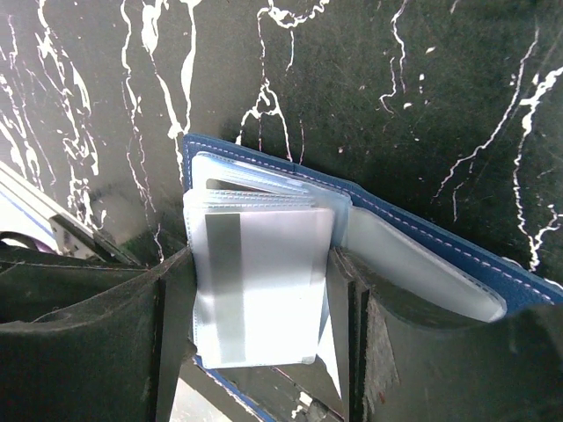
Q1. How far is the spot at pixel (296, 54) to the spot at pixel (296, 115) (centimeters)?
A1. 2.2 cm

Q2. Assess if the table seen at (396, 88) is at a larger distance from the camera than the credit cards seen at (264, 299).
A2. no

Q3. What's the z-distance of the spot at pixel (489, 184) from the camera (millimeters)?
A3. 106 mm

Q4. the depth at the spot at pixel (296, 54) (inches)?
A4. 4.9 in

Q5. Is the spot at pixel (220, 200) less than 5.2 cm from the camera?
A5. no

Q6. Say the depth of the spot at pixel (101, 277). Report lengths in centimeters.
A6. 16.3 cm

